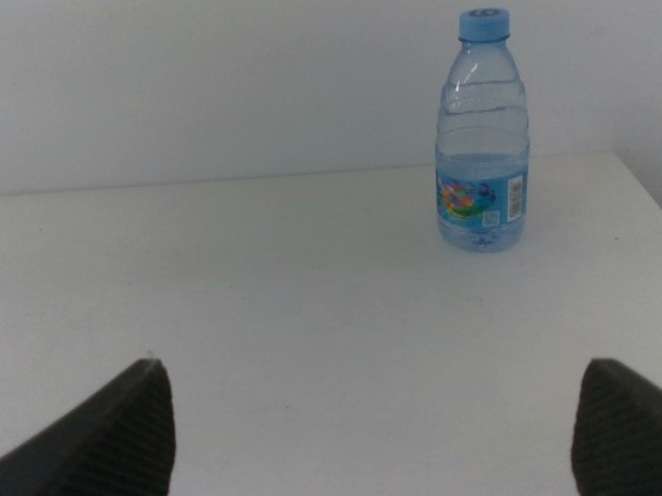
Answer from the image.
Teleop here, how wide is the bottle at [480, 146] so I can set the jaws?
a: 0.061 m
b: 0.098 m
a
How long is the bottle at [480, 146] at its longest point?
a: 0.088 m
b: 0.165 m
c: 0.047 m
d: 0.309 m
b
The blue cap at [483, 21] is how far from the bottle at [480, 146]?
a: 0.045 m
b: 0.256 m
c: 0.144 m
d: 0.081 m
d
